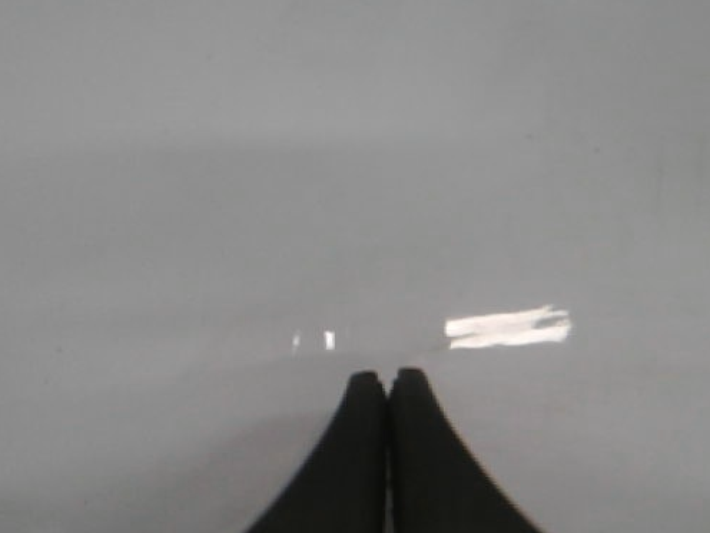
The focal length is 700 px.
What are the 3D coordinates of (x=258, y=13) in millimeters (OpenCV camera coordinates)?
(-21, -54, 149)

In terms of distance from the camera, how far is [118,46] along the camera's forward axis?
0.495 feet

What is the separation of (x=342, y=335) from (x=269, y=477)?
33mm

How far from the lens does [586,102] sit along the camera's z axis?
145 mm

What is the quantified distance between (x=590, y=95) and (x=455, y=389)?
68 millimetres

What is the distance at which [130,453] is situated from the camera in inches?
6.00

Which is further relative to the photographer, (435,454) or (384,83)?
(384,83)

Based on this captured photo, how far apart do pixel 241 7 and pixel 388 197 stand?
51 millimetres

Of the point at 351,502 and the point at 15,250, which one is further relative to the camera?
the point at 15,250

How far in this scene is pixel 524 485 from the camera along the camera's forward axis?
0.484ft

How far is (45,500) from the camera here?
15.4cm

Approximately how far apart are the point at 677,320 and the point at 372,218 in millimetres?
67

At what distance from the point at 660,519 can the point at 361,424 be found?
0.280 feet

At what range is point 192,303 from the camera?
151 mm

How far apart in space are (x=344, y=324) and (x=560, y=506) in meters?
0.058

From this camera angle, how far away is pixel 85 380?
0.502 feet

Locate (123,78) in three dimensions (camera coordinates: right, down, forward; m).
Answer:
(-0.049, -0.040, 0.151)

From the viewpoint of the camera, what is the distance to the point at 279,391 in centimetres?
15.0

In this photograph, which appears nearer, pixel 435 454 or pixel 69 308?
pixel 435 454

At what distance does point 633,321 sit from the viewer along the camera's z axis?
0.478 feet

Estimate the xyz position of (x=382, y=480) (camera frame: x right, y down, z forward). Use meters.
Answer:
(0.004, 0.026, 0.088)
